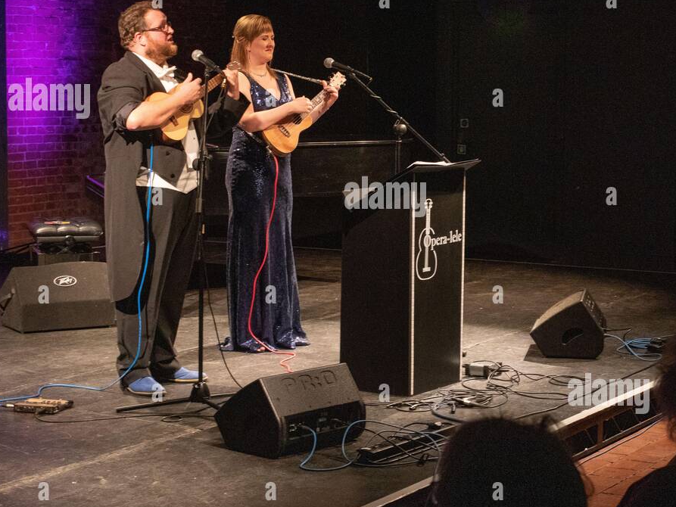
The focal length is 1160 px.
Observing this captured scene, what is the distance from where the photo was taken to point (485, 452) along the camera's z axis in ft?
6.68

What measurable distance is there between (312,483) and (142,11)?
93.5 inches

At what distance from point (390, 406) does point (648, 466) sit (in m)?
1.18

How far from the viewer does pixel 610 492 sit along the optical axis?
180 inches

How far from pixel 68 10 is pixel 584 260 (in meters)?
5.07

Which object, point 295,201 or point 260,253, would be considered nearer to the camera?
point 260,253

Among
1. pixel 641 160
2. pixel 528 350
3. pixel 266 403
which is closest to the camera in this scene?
pixel 266 403

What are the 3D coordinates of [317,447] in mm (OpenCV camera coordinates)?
(-82, 783, 4698)

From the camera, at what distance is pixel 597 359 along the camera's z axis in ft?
20.8

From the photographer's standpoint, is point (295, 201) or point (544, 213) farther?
point (544, 213)

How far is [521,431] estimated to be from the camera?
2049 millimetres

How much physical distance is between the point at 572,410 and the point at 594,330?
3.86 ft

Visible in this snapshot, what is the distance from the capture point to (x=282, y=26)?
1085 cm

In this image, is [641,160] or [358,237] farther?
[641,160]

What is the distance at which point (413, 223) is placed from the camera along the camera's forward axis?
533 centimetres

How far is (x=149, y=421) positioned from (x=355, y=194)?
4.64ft

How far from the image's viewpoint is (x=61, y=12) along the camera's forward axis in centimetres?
1020

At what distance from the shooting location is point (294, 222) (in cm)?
853

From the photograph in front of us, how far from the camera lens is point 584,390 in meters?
5.59

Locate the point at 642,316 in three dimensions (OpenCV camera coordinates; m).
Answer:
(2.00, 0.42, 7.56)

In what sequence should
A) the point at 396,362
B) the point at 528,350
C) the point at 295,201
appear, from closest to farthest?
the point at 396,362 < the point at 528,350 < the point at 295,201

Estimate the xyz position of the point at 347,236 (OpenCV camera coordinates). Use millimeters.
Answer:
(48, -82, 5561)

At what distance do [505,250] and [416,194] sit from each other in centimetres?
531
